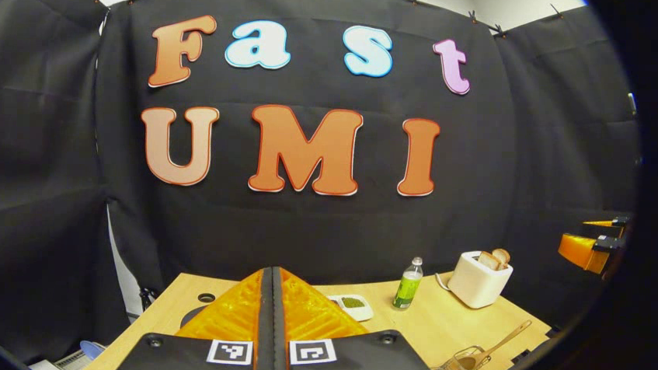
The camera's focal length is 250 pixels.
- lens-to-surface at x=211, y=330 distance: 7.8 centimetres.
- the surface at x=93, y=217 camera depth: 65.8 centimetres.
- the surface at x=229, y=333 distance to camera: 7.8 centimetres.
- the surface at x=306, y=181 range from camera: 83.6 centimetres.
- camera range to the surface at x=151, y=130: 74.5 centimetres.
